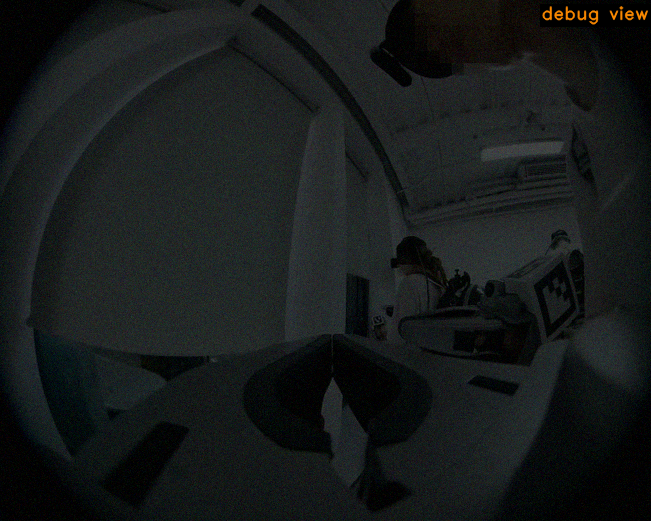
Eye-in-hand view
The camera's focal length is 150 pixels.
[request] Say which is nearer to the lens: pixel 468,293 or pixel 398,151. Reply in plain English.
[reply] I'd say pixel 468,293.
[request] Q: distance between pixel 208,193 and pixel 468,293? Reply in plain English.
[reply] Around 0.962 metres.
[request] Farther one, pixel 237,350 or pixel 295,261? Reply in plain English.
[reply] Pixel 295,261, it's more distant.
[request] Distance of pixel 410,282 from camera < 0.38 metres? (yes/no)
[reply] No.
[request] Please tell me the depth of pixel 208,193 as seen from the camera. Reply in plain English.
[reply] I'd say 0.351 metres.
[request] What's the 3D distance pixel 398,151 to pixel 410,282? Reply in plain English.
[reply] The distance is about 1.352 metres.
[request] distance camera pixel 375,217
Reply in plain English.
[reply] Roughly 1.248 metres.
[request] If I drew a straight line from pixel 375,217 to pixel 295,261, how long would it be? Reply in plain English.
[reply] About 0.939 metres.
